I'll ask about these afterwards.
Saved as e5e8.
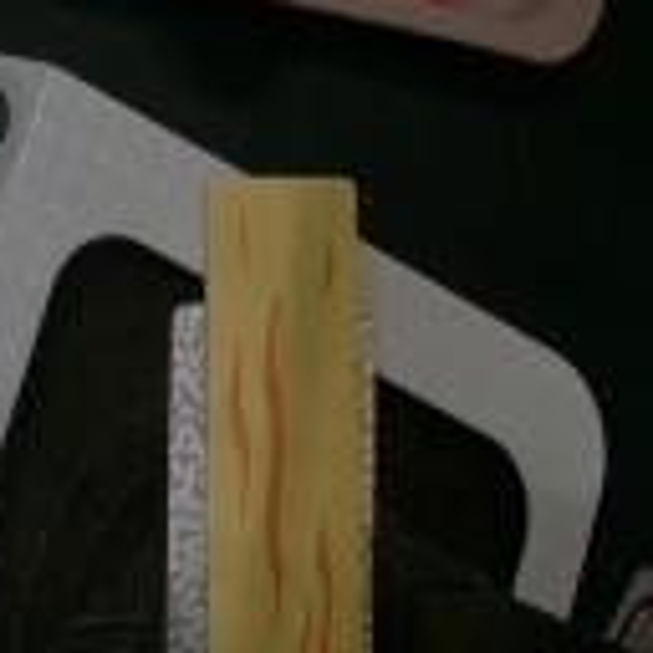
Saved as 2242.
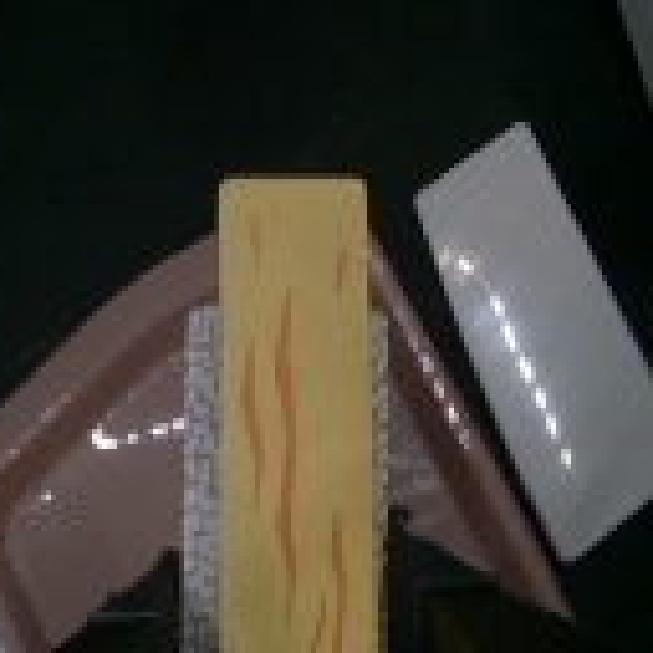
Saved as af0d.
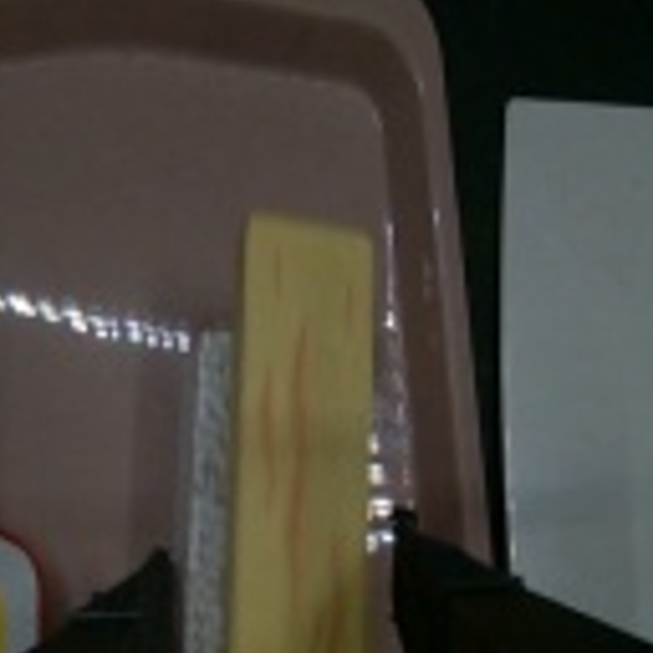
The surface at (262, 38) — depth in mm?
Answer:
about 188 mm
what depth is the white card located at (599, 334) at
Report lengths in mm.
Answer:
about 205 mm
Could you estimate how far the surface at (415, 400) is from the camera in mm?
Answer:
about 185 mm
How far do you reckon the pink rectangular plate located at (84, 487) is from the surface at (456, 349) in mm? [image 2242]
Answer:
about 124 mm
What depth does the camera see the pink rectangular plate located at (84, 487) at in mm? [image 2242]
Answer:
about 241 mm
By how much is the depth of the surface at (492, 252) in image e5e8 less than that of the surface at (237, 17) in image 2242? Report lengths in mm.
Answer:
65 mm
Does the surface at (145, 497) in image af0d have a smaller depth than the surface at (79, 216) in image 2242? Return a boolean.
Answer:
true
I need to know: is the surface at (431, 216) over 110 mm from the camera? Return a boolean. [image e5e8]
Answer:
true
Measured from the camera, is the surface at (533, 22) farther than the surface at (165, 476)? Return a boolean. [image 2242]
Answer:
true
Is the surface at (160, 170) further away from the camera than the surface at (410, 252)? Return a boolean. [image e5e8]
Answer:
false
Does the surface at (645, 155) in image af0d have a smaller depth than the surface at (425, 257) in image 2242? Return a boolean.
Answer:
true
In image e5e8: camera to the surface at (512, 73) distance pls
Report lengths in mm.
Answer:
about 225 mm
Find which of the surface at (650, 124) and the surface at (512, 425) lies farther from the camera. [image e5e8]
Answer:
the surface at (650, 124)
